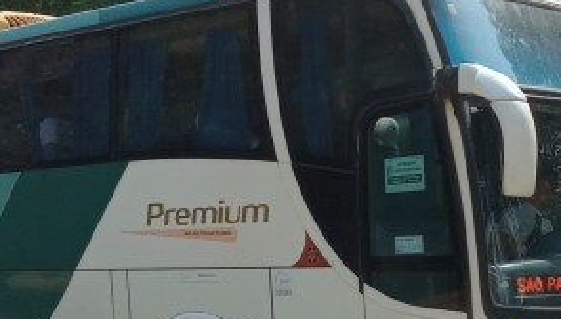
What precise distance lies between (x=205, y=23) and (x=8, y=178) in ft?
7.63

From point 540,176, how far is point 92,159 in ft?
11.6

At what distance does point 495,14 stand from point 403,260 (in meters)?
1.75

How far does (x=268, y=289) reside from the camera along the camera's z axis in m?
8.59

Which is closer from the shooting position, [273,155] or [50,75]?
[273,155]

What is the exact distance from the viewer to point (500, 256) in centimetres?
762

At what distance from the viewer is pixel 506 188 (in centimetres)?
694

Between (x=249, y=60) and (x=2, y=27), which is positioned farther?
(x=2, y=27)

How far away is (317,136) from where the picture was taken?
842 centimetres

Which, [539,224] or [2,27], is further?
[2,27]

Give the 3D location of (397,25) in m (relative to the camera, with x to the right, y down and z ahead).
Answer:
(0.73, -0.84, 8.07)

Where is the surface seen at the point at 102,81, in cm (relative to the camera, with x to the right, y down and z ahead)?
(-139, -61, 977)

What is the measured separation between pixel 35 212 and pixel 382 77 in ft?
11.3

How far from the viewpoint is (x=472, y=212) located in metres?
7.60

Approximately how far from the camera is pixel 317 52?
8.48 meters

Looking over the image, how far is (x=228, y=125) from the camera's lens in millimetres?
8923

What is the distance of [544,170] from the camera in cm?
802

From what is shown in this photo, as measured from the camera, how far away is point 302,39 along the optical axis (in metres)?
8.57

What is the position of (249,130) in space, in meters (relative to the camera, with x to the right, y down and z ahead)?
(-0.22, -0.20, 8.79)

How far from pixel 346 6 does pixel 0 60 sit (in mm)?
3546

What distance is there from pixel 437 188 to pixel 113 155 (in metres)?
2.89
